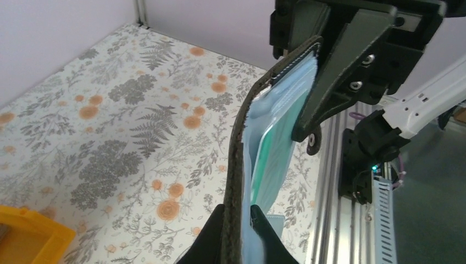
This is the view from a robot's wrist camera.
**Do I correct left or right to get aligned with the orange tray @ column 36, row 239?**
To reach the orange tray @ column 36, row 239, the hand has to go left.

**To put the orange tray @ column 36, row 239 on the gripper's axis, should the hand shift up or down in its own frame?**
To aim directly at the orange tray @ column 36, row 239, the end effector must shift, in its own frame, down.

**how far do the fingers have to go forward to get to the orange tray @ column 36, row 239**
The along-axis distance from the fingertips to the orange tray @ column 36, row 239 works out to 19.2 cm.

